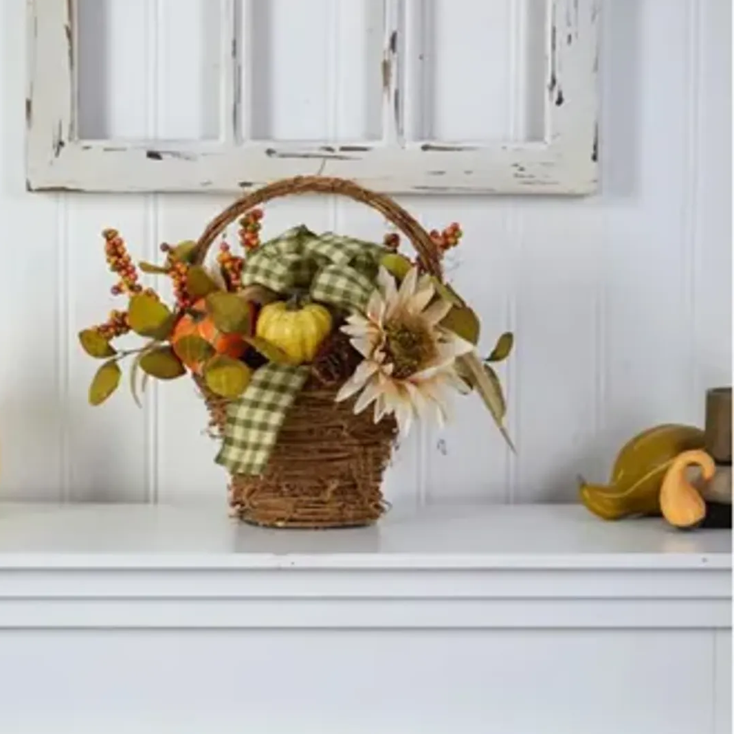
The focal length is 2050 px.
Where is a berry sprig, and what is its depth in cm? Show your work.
Pixel: (120, 264)
Edge pixels: (108, 229), (131, 294)
Span in the image = √((131 − 108)² + (294 − 229)²) = 69 px
True span ≈ 6.5 cm
Distance = focal length × true span / span in the image = 2050 × 6.5 / 69 = 193.1 cm
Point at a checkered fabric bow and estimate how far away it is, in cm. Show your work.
Pixel: (283, 383)
Edge pixels: (234, 473), (332, 235)
Span in the image = √((332 − 234)² + (473 − 235)²) = 257 px
True span ≈ 23.3 cm
Distance = focal length × true span / span in the image = 2050 × 23.3 / 257 = 185.9 cm
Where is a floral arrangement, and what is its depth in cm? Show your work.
Pixel: (296, 330)
Edge pixels: (85, 330), (510, 343)
Span in the image = √((510 − 85)² + (343 − 330)²) = 425 px
True span ≈ 38.8 cm
Distance = focal length × true span / span in the image = 2050 × 38.8 / 425 = 187.2 cm
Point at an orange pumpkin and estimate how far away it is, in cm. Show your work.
Pixel: (207, 333)
Edge pixels: (177, 322), (246, 348)
Span in the image = √((246 − 177)² + (348 − 322)²) = 74 px
True span ≈ 6.7 cm
Distance = focal length × true span / span in the image = 2050 × 6.7 / 74 = 185.6 cm
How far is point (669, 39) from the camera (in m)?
2.193
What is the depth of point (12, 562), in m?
1.834
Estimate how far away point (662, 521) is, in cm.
202.5
